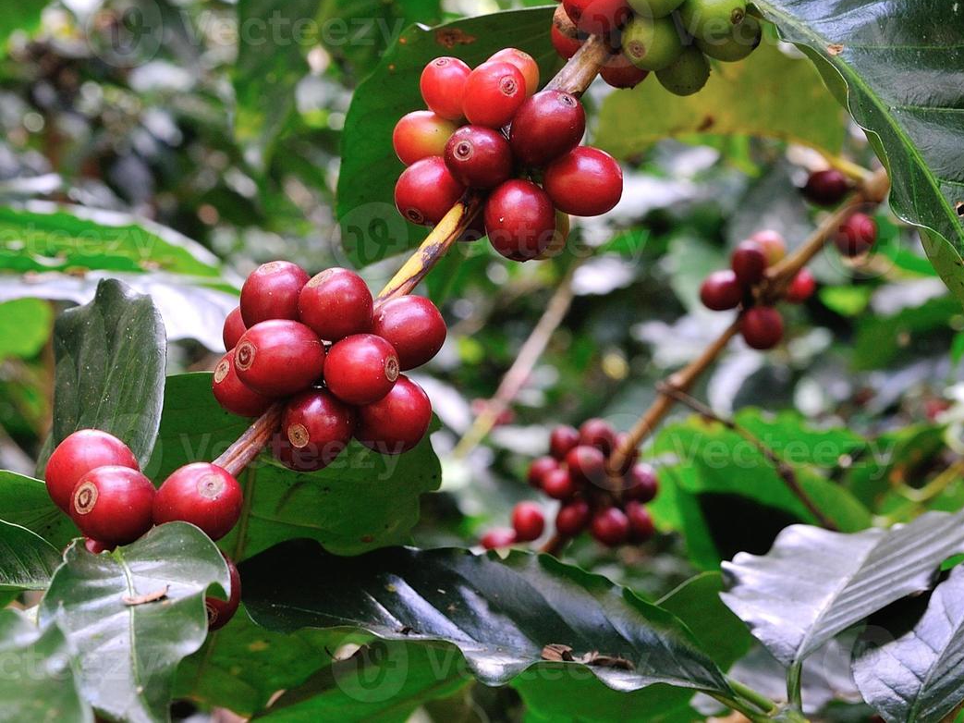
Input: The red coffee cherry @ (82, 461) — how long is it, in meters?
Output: It comes to about 0.013 meters.
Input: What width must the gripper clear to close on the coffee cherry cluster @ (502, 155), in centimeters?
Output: Close to 3.8 centimeters.
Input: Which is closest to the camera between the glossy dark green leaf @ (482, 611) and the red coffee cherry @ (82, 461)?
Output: Should be the red coffee cherry.
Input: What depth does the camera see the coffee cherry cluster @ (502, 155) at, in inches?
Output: Looks like 10.7 inches.
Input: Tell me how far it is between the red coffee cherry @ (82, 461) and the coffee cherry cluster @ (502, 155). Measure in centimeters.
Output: Straight line: 8.5 centimeters.
